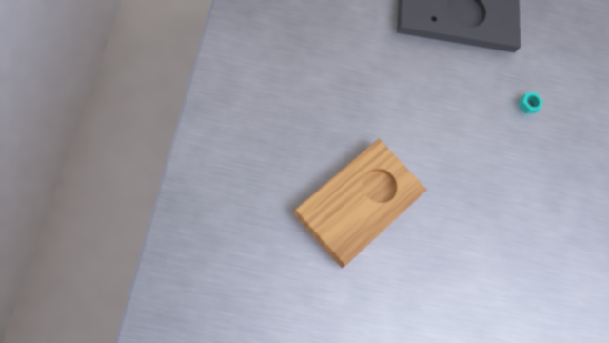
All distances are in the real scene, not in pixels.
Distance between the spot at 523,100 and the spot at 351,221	150 mm
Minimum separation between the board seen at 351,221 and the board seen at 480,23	85 mm
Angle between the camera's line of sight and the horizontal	71°
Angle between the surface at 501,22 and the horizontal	0°
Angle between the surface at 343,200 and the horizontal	0°
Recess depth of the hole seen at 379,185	6 mm
